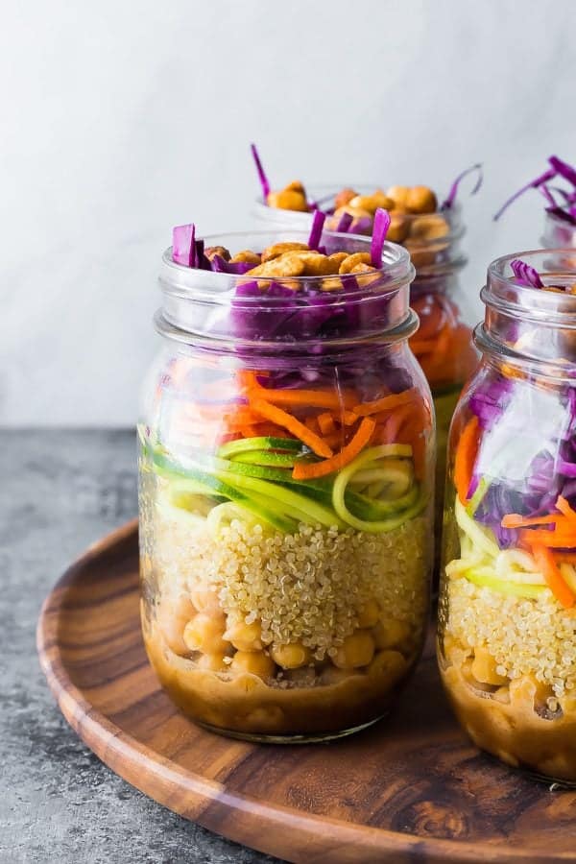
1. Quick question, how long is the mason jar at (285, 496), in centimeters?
It's 13.6 centimetres long.
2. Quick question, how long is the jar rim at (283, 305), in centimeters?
It's 6.4 centimetres long.
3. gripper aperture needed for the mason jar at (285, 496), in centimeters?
I'd put it at 7.7 centimetres.
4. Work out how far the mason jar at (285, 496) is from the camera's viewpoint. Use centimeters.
Its depth is about 46.7 centimetres.
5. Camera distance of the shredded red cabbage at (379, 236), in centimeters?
That's 48.8 centimetres.
